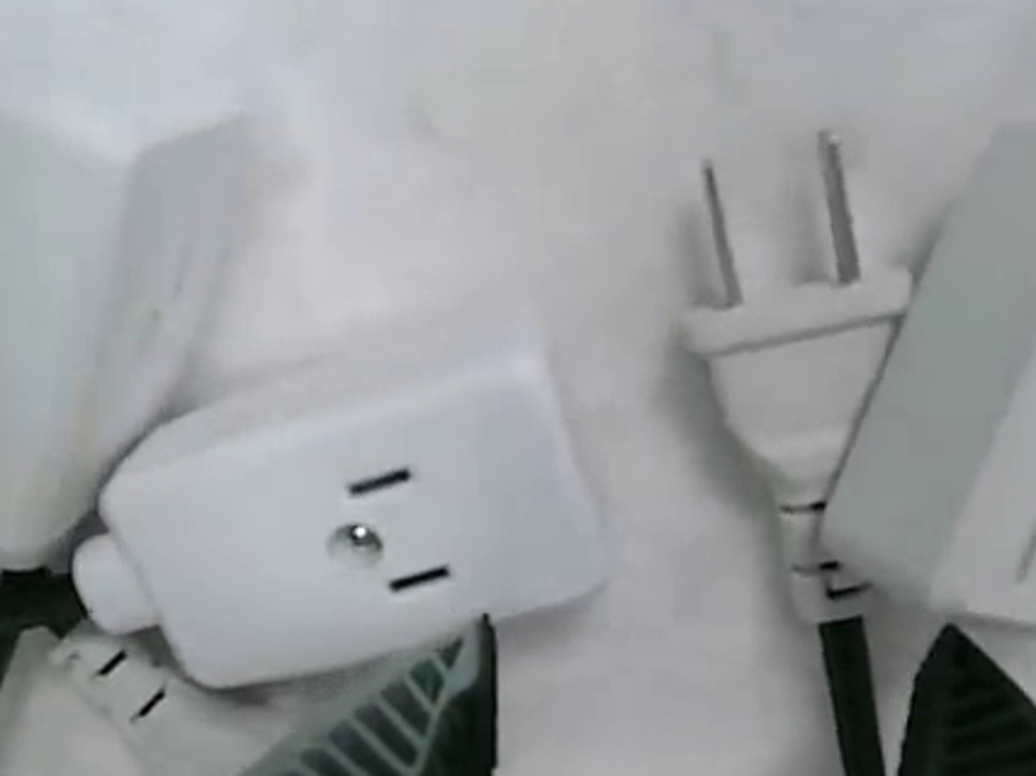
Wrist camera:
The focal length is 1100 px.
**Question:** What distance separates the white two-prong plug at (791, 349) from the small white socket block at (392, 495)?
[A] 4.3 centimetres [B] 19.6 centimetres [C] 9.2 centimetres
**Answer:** A

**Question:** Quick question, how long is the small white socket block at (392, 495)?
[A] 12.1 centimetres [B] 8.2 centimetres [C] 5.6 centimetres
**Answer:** C

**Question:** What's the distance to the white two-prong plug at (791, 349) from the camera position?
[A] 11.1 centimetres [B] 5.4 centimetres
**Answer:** A

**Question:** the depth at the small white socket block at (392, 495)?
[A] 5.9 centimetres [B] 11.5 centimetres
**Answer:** B

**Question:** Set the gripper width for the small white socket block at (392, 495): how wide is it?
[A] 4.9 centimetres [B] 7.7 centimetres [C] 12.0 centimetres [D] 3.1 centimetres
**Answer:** D

